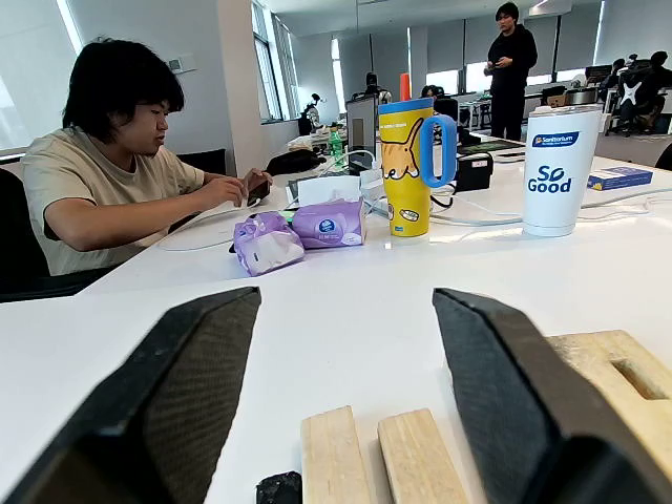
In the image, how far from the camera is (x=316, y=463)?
0.597ft

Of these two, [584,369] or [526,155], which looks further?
[526,155]

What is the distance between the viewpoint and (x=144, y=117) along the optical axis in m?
0.83

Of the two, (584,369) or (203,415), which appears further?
(584,369)

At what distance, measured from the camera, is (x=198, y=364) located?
0.07 m

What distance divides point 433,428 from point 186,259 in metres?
0.53

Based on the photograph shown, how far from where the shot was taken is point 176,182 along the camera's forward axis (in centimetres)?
104.3

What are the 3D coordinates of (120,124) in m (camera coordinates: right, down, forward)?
(-0.573, -0.387, 0.818)

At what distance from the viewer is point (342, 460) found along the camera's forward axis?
0.18 m

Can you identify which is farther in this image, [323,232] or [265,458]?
[323,232]

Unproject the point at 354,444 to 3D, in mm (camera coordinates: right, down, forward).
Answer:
(7, 101, 189)

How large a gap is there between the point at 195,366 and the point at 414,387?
214 mm

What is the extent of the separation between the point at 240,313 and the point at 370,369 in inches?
8.13

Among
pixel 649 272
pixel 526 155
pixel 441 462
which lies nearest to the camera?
pixel 441 462

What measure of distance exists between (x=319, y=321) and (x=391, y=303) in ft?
0.27

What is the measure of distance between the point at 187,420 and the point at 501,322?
6.6 cm

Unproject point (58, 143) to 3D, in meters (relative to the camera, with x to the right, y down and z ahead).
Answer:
(-0.691, -0.320, 0.767)

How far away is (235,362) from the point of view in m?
0.08

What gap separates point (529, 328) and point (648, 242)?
0.50 metres

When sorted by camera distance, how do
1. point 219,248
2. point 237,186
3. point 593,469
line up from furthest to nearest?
point 237,186 → point 219,248 → point 593,469

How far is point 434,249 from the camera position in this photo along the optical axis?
0.48m

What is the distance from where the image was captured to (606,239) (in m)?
0.43

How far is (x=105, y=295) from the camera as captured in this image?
47.9cm
